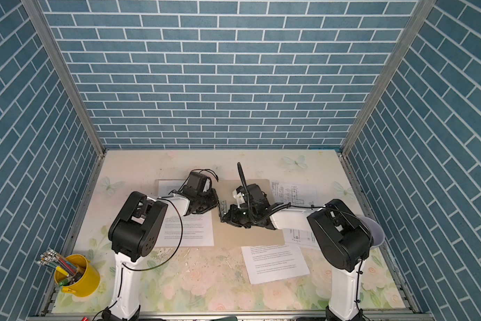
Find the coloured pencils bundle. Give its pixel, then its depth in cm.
(65, 272), 75.6 cm
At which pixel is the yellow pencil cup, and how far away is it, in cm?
(76, 276), 73.2 cm
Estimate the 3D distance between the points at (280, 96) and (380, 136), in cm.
42.4
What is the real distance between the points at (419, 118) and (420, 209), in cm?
29.2
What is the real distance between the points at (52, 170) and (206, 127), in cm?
63.3
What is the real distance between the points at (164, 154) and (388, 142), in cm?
94.2
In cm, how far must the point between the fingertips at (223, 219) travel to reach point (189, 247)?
16.8
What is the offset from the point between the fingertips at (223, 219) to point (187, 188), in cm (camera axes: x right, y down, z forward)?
-12.9, -12.8, -13.1
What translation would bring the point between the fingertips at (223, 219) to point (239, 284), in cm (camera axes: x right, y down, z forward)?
4.5, 18.9, -14.3
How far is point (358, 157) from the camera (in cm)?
118.0
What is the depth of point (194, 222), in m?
0.981
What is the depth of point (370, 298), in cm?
82.0
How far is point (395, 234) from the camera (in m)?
0.937
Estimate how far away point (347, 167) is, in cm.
124.0
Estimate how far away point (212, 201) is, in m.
0.942
